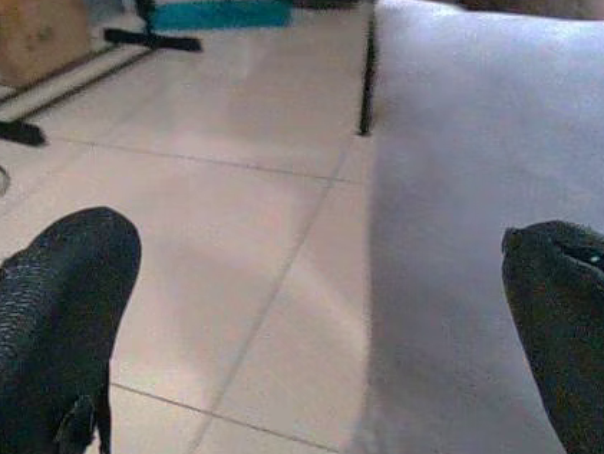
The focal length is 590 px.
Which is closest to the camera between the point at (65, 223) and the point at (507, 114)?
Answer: The point at (65, 223)
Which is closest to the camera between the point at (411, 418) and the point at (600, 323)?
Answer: The point at (600, 323)
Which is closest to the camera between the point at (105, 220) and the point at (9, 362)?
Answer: The point at (9, 362)
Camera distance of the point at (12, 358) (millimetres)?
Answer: 61mm
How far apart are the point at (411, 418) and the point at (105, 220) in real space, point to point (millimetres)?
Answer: 323mm
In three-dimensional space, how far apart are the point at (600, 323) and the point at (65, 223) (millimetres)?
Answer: 74mm
